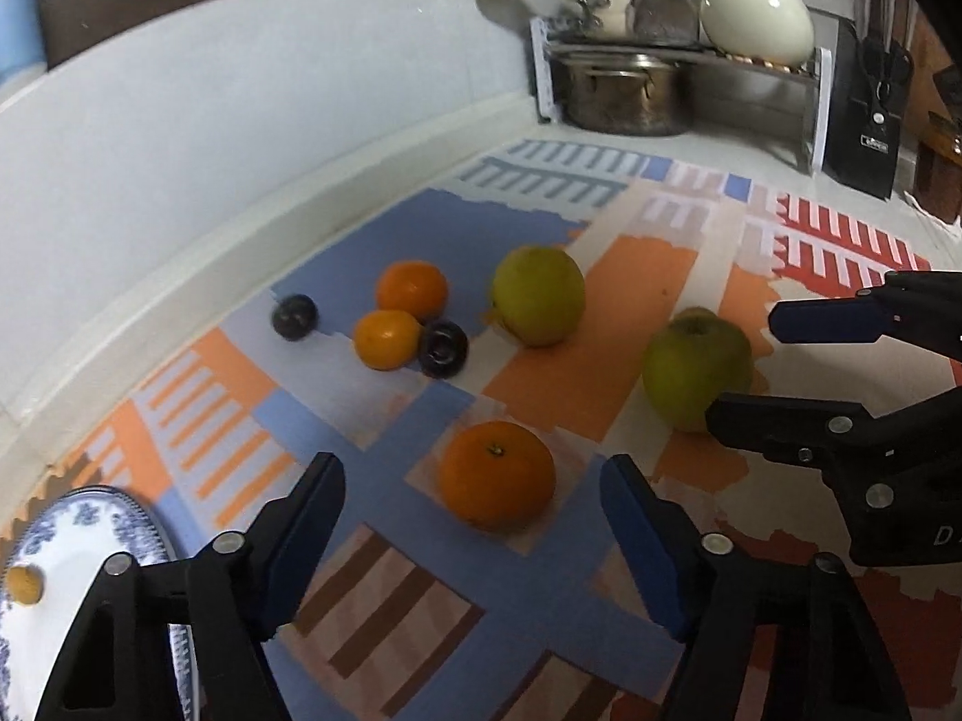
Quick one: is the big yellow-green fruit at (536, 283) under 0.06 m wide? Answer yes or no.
Yes
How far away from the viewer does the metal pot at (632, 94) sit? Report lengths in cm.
Around 44.1 cm
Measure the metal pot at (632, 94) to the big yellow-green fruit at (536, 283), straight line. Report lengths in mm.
Around 422 mm
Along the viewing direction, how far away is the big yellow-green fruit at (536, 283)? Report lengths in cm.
Around 19.3 cm
